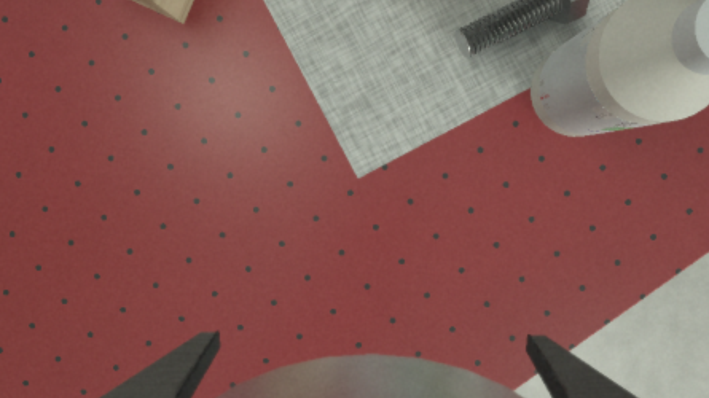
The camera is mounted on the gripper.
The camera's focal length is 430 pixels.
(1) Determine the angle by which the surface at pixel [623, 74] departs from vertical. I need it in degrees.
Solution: 35°
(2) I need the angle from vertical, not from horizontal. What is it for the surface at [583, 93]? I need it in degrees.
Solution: 0°
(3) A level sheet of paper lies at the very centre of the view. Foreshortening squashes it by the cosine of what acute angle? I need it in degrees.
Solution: 5°
